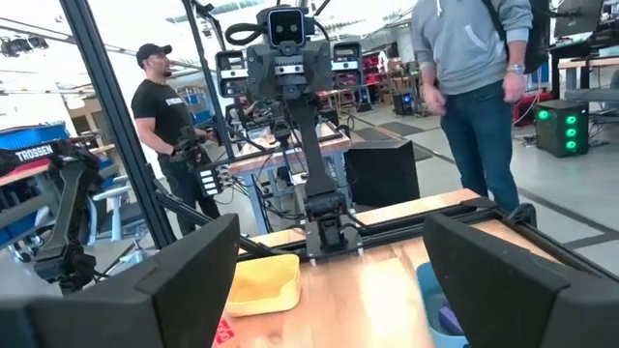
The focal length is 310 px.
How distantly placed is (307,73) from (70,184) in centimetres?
67.6

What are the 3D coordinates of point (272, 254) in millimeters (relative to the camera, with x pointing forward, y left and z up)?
(684, 80, -181)

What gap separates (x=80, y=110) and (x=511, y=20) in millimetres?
5169

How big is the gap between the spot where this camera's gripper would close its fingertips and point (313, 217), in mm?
596

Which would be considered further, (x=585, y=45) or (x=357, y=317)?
(x=585, y=45)

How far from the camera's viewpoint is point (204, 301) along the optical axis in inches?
2.94

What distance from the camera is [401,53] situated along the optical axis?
5.299 meters

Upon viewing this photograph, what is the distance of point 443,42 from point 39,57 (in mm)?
5144

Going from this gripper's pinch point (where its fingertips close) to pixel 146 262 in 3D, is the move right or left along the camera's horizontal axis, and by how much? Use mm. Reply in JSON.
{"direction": "left", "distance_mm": 45}

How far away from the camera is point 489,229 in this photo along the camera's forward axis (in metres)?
0.648

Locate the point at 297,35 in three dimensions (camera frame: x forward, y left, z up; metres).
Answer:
(0.418, 0.015, 0.183)

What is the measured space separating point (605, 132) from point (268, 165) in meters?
3.714

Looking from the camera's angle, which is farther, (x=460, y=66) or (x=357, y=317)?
(x=460, y=66)

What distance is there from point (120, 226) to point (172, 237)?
1997mm

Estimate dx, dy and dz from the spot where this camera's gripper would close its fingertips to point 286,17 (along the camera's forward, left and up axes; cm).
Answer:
(29.6, 3.9, 21.9)

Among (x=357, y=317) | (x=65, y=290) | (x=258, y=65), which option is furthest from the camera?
(x=65, y=290)

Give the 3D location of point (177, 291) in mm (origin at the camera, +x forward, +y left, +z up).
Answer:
(62, 26, -24)

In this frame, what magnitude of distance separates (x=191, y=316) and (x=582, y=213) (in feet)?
9.012

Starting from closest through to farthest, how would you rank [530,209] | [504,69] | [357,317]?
[357,317] < [530,209] < [504,69]

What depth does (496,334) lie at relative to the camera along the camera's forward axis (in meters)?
0.074

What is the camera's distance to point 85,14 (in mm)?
561

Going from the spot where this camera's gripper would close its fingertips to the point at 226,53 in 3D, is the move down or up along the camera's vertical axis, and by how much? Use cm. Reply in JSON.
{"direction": "up", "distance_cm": 17.2}

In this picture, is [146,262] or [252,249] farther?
[252,249]

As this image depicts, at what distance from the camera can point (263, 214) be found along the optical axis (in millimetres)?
2035

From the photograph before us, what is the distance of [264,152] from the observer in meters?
2.037

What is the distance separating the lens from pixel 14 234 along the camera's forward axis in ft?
9.477

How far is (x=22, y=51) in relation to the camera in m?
4.077
